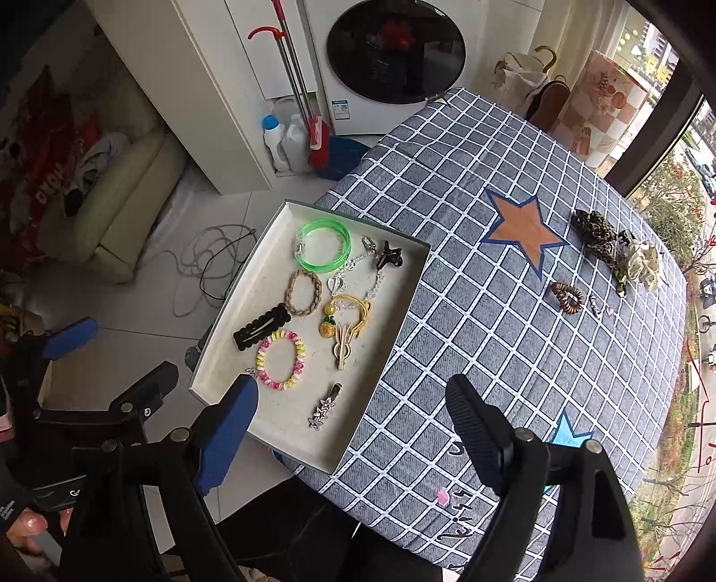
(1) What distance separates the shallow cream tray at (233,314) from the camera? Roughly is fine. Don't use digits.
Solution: fourteen inches
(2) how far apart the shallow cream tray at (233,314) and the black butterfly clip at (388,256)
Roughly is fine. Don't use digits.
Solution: nine inches
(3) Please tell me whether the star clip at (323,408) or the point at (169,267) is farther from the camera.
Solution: the point at (169,267)
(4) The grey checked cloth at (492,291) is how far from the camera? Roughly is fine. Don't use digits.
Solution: thirteen inches
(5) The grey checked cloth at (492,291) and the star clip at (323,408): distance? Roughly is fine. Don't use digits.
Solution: ten inches
